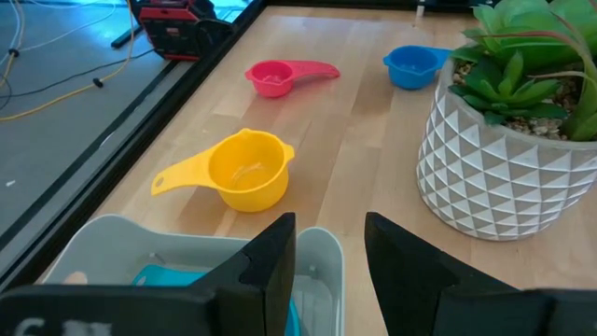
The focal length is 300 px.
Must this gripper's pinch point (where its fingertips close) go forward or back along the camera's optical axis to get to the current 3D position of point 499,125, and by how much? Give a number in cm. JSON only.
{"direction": "forward", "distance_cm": 7.7}

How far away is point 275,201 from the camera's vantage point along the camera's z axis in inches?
12.13

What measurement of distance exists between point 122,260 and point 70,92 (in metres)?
2.468

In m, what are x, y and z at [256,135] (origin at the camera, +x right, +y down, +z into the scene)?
(-0.047, -0.037, 0.319)

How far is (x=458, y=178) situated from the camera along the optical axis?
233 millimetres

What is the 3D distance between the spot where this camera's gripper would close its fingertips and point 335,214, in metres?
0.196

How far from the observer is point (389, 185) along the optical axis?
1.043ft

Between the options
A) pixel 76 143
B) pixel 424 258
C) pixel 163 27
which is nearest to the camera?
pixel 424 258

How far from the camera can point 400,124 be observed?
0.374 metres

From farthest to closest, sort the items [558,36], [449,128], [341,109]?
[341,109]
[449,128]
[558,36]

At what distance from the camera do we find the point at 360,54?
48.2 centimetres

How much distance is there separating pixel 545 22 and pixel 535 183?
99 millimetres

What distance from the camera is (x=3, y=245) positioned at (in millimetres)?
1353

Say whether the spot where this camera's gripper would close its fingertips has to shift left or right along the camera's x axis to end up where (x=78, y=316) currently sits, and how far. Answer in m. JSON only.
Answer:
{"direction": "left", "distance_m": 0.037}

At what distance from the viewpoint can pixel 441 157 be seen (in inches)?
9.47

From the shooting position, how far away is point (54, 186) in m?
1.559

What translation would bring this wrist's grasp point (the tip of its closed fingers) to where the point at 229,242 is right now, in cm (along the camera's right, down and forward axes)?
(-6.6, 3.6, 12.4)

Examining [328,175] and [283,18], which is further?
[283,18]

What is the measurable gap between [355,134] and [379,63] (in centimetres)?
16.0

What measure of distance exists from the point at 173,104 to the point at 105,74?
2.312 meters

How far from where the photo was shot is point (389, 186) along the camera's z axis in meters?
0.317

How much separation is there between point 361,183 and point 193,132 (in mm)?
231

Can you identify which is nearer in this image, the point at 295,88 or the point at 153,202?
the point at 153,202

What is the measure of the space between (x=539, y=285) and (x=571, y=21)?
0.640 ft

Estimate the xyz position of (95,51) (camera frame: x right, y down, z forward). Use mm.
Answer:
(-1708, -991, 2483)

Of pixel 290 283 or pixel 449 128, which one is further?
pixel 449 128

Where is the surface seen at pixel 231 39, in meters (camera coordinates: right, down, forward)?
(-0.124, -0.235, 0.539)
